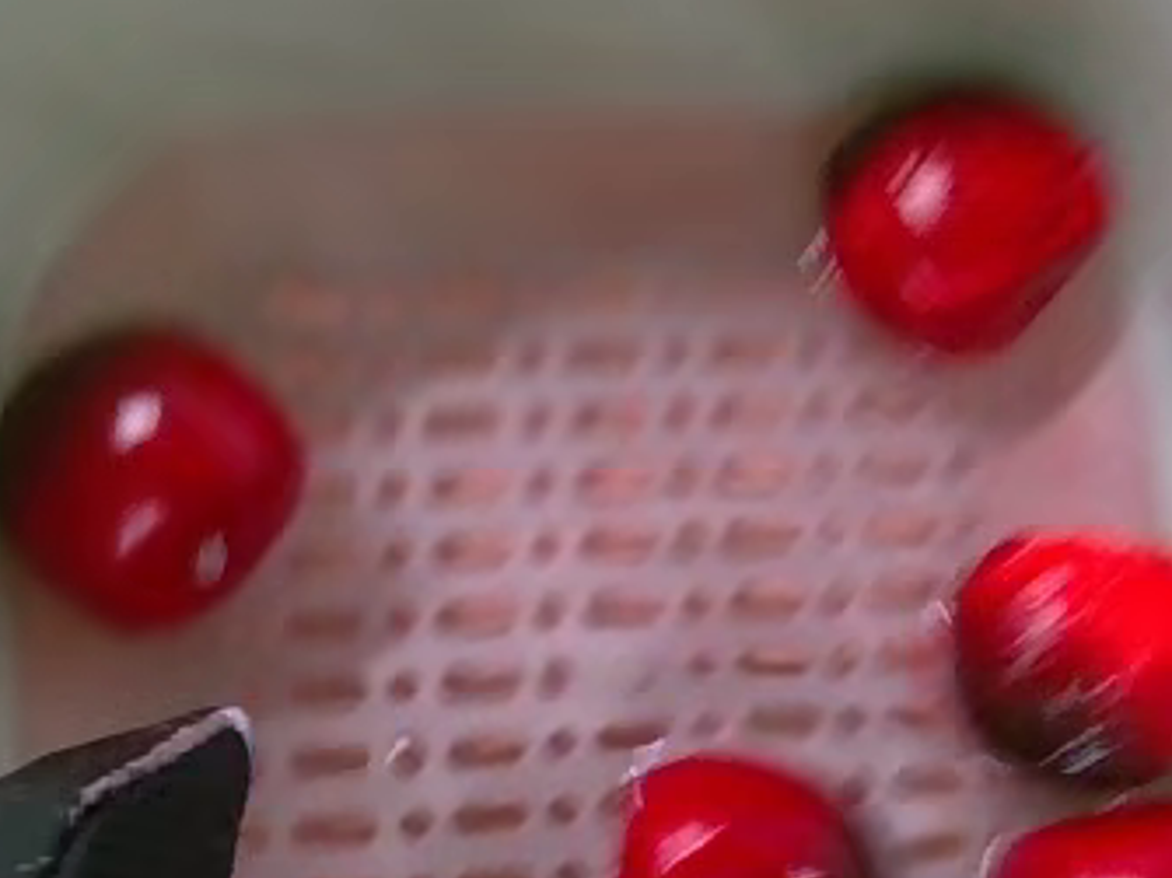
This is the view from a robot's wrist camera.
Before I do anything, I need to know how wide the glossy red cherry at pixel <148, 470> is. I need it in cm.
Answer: Approx. 2.9 cm.
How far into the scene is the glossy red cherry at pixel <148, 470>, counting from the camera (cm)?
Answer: Approx. 13.6 cm.
